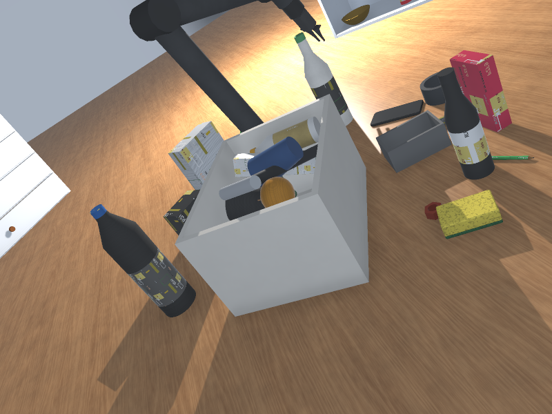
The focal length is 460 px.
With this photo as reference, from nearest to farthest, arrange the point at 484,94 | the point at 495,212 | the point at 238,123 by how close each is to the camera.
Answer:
the point at 495,212 → the point at 484,94 → the point at 238,123

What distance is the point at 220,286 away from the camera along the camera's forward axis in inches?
36.35

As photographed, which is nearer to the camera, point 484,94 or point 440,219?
point 440,219

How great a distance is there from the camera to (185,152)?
4.363 ft

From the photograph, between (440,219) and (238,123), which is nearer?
(440,219)

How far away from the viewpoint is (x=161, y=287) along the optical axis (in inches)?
40.86

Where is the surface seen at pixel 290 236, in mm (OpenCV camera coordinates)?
(25, 52, 816)

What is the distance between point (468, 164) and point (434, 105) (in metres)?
0.379

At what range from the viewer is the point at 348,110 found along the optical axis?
1.408 meters

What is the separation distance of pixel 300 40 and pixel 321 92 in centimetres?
15.8

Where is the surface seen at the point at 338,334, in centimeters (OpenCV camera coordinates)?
(10.8, 22.2, 79.7)

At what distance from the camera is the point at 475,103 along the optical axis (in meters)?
1.025

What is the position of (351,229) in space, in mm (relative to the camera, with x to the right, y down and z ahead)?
(142, 42, 865)

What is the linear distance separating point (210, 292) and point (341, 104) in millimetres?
688

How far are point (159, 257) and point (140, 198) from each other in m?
0.864

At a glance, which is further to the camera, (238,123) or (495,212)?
(238,123)

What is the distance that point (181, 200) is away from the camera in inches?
45.82

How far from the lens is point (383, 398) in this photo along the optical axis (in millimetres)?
665

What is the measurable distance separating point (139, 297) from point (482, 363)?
88.8 centimetres

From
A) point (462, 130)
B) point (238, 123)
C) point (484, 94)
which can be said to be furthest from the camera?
point (238, 123)

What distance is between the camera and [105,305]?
1.297 m

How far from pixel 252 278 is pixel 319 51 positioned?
5.137ft

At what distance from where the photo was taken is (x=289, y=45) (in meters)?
2.535
